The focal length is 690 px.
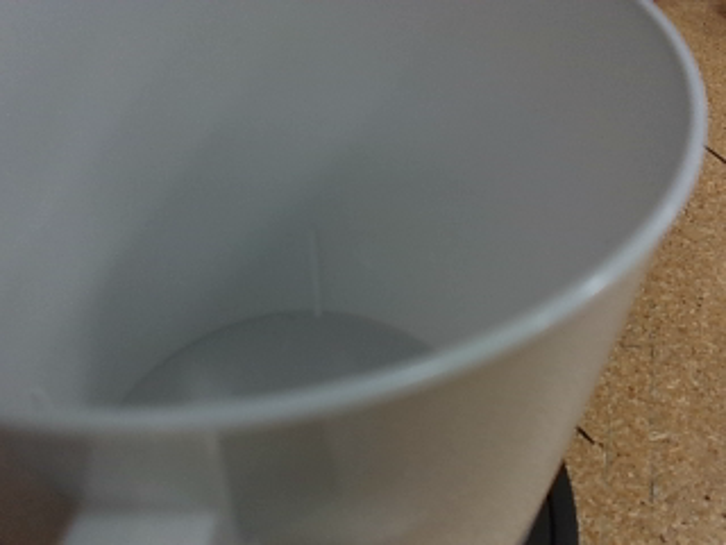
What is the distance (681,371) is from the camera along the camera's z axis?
0.647 feet

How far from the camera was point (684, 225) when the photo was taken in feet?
0.801

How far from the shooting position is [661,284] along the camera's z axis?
222mm

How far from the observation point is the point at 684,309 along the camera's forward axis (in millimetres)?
214

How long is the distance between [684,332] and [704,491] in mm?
53

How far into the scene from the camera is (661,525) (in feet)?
0.538

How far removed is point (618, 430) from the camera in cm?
18.3

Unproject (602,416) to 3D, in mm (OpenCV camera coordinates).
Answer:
(61, 38, 186)

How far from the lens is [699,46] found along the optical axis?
0.340 m

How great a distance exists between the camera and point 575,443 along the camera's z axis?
0.179m

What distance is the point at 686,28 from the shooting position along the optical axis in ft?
1.160

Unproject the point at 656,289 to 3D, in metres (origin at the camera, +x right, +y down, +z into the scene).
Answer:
(0.089, 0.006, 0.221)

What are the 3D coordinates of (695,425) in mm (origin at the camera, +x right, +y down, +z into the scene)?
(85, 40, 184)
